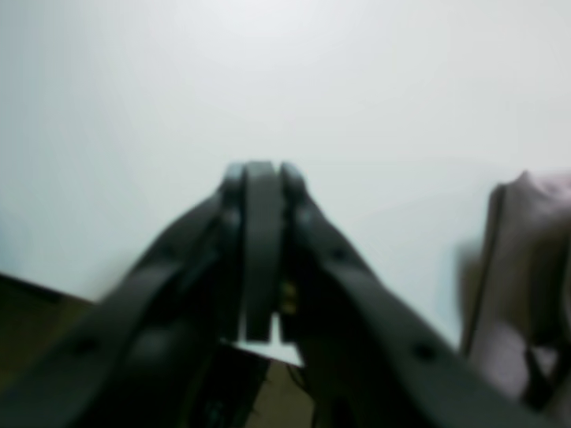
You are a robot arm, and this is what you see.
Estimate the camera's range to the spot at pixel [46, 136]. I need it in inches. Around 6.5 in
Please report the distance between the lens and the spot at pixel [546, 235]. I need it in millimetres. Around 240 mm
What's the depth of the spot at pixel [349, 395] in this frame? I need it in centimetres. Around 7.5 cm
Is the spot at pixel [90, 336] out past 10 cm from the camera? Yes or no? No
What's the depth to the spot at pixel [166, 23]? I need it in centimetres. Around 17.3 cm
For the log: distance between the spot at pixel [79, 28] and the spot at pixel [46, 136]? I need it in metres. Around 0.045 m
